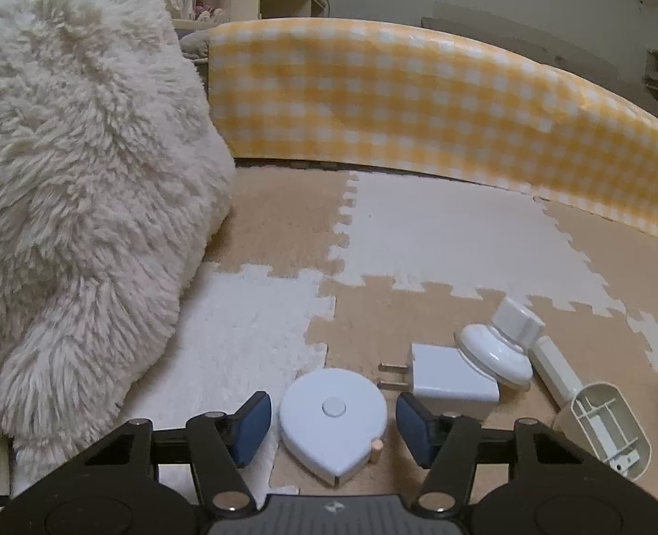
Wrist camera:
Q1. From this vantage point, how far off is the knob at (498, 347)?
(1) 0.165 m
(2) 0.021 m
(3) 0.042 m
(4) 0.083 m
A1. 1

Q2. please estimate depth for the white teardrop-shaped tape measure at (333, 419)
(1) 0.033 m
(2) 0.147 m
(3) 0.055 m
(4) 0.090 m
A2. 2

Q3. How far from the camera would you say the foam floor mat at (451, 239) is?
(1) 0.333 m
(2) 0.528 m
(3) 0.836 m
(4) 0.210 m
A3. 1

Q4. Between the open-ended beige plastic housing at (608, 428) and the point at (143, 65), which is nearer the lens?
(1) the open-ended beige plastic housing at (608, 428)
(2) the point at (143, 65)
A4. 1

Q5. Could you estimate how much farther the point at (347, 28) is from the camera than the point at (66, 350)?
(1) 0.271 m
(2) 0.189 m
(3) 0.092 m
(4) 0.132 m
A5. 1

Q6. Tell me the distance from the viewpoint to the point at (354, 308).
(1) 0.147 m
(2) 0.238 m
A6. 2

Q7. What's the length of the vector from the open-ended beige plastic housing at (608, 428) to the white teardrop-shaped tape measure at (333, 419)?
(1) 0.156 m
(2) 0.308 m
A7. 1

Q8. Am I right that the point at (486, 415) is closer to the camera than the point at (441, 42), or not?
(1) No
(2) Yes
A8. 2

